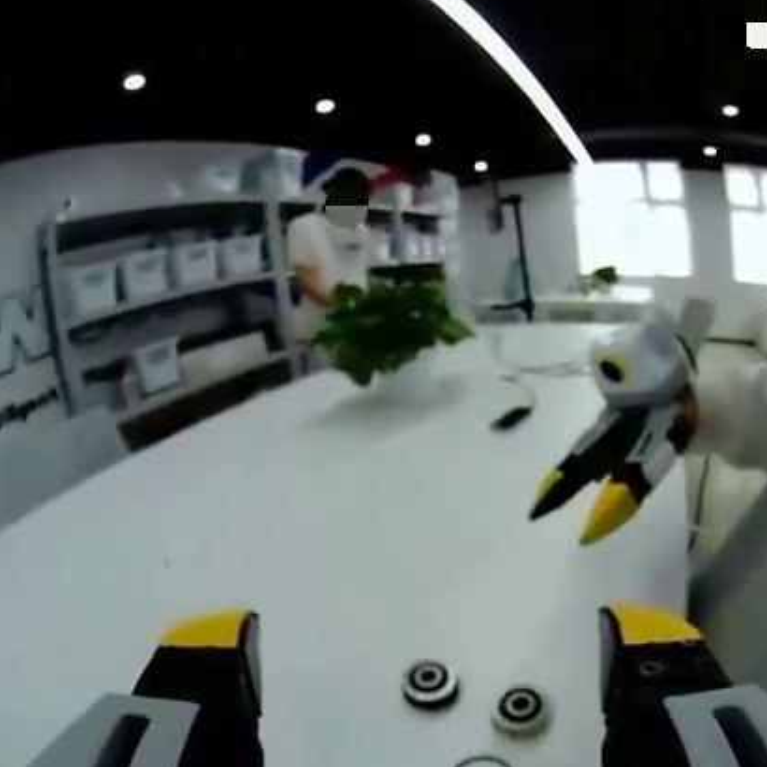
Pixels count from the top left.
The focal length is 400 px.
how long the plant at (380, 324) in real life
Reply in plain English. That's around 0.282 m.
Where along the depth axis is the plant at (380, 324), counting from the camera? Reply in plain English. Close to 0.819 m.
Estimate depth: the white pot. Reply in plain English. Estimated at 0.916 m.
